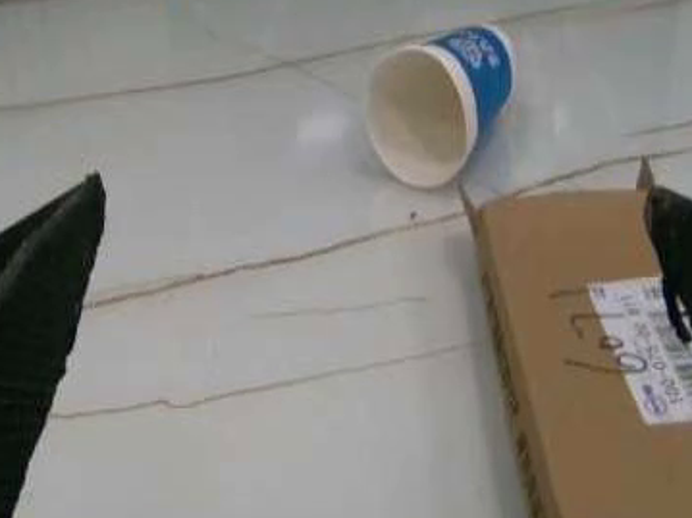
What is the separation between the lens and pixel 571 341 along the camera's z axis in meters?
0.29

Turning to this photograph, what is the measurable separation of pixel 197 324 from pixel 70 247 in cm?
28.9

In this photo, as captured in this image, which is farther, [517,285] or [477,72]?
[477,72]

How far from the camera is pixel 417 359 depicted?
34.9cm

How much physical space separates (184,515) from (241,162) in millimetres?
265

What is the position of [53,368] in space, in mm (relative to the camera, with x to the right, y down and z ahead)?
(-46, 13, 96)

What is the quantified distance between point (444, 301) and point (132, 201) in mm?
266

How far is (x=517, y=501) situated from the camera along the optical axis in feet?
0.94

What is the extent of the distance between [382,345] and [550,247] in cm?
9.9

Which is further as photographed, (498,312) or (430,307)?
(430,307)

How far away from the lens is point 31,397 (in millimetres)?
89

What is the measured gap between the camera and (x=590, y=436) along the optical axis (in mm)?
256

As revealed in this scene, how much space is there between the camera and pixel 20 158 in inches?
22.59

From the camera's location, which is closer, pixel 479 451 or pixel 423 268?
pixel 479 451

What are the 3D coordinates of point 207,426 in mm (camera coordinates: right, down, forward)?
(-74, 66, 332)

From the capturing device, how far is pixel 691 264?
0.11m

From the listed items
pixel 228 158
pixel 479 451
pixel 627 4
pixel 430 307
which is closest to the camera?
pixel 479 451

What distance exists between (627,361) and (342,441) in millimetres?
134

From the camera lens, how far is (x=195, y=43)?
2.366 ft

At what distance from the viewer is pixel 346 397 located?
1.101 feet

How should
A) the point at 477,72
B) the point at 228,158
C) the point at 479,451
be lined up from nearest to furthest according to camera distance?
the point at 479,451
the point at 477,72
the point at 228,158

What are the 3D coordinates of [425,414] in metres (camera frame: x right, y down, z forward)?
(0.039, 0.058, 0.322)

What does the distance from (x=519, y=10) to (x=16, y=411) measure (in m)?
0.67
